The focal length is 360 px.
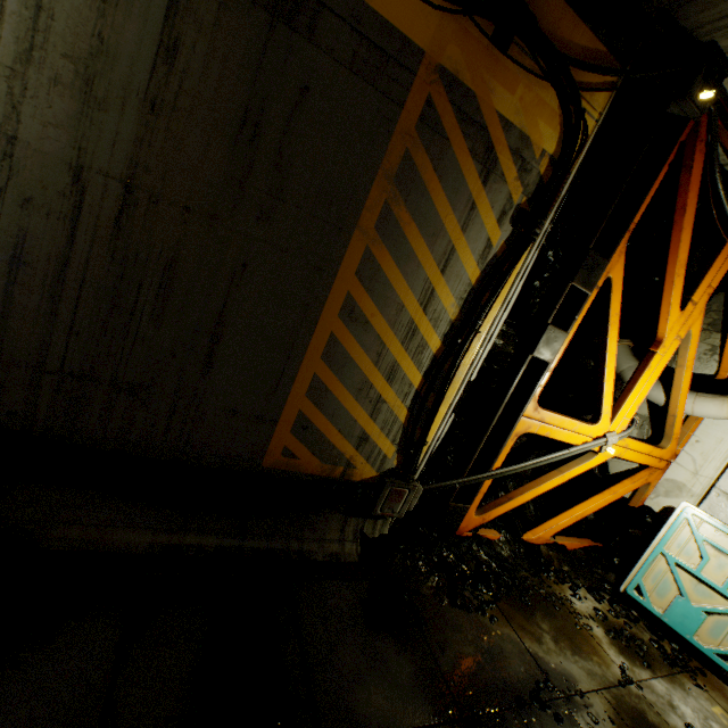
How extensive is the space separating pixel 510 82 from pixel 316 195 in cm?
224

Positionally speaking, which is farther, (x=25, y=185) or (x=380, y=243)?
(x=380, y=243)

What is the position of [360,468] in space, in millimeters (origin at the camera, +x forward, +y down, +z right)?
(4711, 1347, -52)

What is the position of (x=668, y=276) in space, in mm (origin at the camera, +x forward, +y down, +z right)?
(5527, -1321, 4621)

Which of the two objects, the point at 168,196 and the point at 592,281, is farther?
the point at 592,281

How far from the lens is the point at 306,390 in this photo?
405 centimetres

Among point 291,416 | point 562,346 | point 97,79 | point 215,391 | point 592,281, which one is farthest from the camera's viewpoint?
point 562,346

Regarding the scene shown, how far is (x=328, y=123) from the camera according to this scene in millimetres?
3184

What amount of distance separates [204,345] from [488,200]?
3.33m

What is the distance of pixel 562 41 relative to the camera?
11.8 ft

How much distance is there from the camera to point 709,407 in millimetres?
6559

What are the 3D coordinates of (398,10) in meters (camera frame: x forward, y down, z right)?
(3.05, -2.96, 0.29)

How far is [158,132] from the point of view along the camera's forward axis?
2824 mm

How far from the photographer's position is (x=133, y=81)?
2.67 metres

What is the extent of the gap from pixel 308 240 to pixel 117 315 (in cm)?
182

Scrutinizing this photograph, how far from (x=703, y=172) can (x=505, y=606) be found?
23.7ft

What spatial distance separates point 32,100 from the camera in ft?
8.32

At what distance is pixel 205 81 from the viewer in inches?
110

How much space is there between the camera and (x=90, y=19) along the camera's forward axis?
249 cm

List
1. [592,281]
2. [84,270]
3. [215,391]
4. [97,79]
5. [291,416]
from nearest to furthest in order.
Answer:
[97,79], [84,270], [215,391], [291,416], [592,281]

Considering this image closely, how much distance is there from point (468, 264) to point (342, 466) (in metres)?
2.88

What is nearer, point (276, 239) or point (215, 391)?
point (276, 239)

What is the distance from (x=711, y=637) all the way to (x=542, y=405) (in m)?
4.36
